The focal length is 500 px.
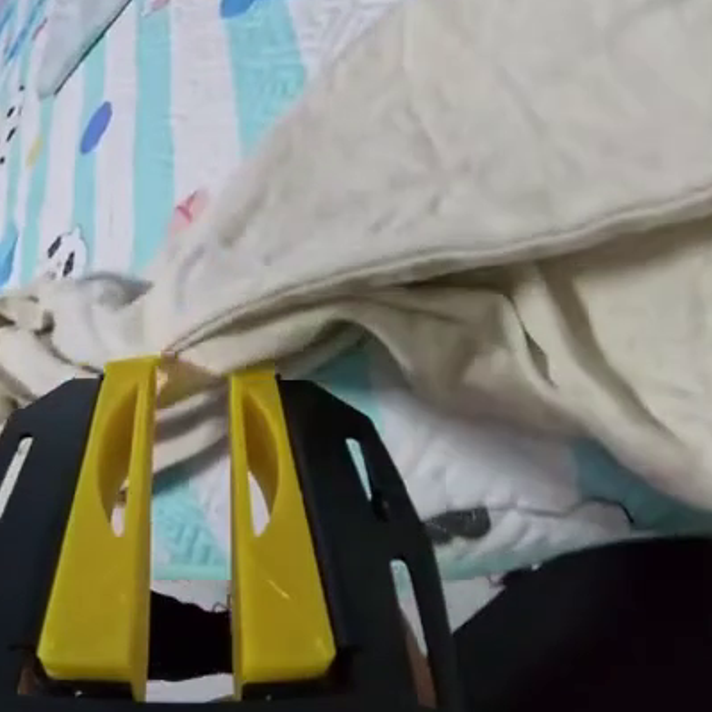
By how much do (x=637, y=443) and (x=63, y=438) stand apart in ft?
0.470

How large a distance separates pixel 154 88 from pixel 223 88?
0.111 m

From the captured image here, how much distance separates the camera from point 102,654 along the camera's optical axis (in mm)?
52

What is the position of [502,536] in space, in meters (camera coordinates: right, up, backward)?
(0.056, -0.064, -0.179)

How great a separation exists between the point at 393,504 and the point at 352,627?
2.5 centimetres

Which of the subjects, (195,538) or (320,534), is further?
(195,538)

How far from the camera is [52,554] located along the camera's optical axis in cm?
6.1

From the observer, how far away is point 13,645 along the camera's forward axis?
48mm

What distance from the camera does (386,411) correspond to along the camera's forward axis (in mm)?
196

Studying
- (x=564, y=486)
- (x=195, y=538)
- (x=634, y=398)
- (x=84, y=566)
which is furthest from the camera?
(x=195, y=538)

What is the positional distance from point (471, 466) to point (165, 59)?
38.9 centimetres

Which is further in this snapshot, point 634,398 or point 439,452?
point 439,452

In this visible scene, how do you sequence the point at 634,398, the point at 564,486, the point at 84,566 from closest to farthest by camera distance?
the point at 84,566
the point at 634,398
the point at 564,486

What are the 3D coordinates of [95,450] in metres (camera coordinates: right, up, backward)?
(-0.046, -0.017, -0.080)

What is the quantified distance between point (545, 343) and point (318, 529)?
0.335 feet

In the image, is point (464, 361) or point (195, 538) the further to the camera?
point (195, 538)

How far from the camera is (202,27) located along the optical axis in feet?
1.090

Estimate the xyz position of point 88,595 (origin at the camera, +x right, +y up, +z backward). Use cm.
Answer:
(-3.5, -3.4, -5.8)

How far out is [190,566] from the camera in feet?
0.898

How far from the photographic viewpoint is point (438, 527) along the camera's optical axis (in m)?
0.192

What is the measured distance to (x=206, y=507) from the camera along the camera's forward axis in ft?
0.853

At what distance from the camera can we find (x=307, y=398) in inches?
4.14
